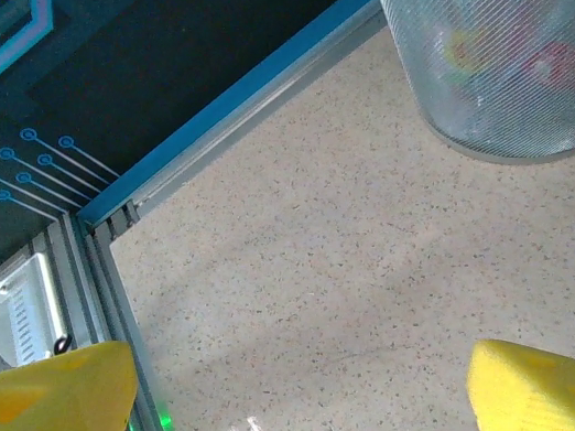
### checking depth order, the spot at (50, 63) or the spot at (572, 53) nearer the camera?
spot at (572, 53)

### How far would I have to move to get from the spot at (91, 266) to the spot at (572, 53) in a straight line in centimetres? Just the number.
57.2

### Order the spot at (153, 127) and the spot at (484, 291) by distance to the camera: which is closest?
spot at (484, 291)

